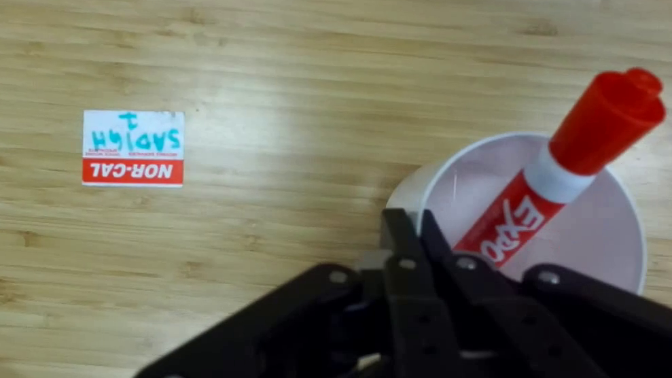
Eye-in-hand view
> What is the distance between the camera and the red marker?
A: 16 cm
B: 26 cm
A
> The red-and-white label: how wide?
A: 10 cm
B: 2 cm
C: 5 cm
C
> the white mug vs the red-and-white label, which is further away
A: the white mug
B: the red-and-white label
B
